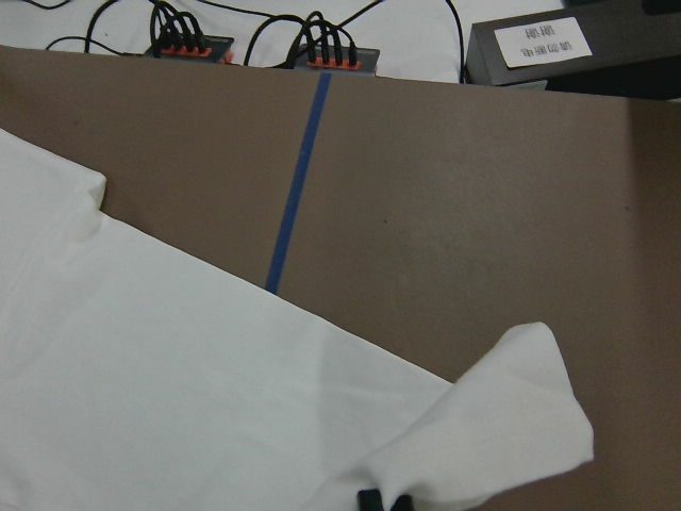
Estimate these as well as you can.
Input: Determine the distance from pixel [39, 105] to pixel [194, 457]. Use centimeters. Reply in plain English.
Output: Pixel [194, 457] lies at a distance from pixel [39, 105] of about 35.3 centimeters.
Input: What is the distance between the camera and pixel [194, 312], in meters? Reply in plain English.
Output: From the viewpoint of this photo, pixel [194, 312] is 0.364 meters away.
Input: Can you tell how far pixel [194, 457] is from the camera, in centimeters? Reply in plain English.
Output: Pixel [194, 457] lies at roughly 32.5 centimeters from the camera.
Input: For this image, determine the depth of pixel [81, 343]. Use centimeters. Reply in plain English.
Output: Pixel [81, 343] lies at roughly 36.3 centimeters from the camera.
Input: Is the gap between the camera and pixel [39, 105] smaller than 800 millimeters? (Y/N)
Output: Y
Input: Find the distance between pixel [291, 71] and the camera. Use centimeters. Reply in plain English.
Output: Seen from the camera, pixel [291, 71] lies at a depth of 44.3 centimeters.
